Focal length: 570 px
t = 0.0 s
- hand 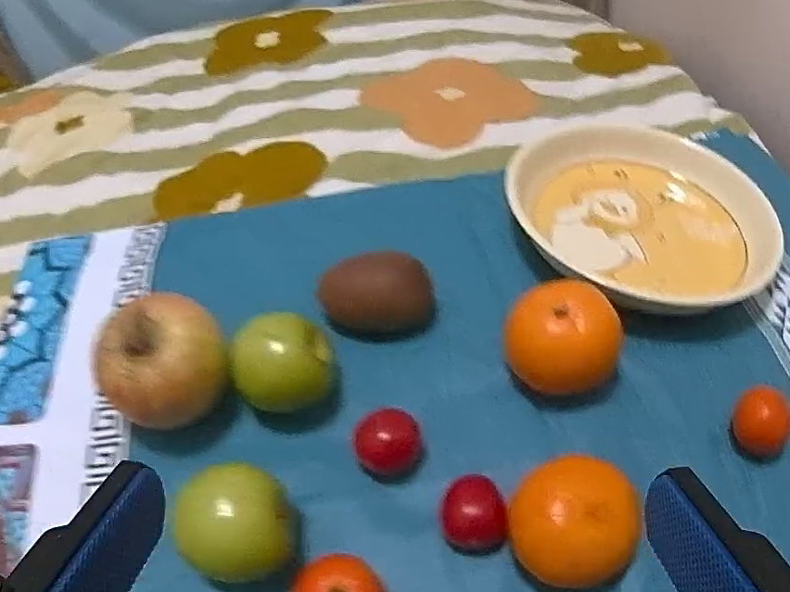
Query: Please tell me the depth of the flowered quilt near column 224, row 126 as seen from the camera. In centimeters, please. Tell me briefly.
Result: 88 cm from the camera.
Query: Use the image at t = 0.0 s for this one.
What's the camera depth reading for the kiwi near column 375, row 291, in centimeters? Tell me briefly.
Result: Roughly 31 cm from the viewpoint.
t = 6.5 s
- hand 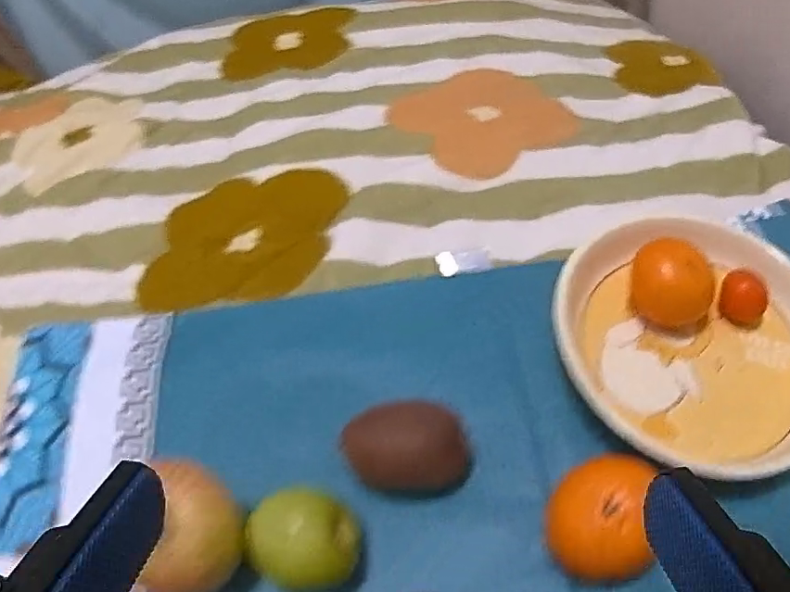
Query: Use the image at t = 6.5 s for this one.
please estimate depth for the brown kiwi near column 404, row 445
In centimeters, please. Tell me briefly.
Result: Maybe 28 cm.
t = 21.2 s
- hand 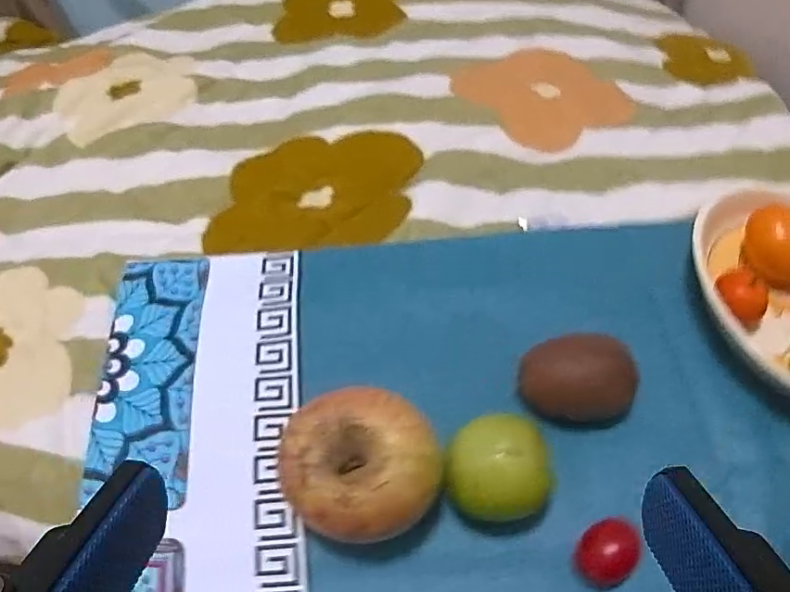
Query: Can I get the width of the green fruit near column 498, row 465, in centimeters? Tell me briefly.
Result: Approximately 5 cm.
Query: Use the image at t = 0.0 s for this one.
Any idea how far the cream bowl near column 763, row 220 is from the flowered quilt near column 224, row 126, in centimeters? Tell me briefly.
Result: Around 80 cm.
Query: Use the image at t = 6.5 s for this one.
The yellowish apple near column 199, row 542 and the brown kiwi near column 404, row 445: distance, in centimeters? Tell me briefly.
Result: It's about 11 cm.
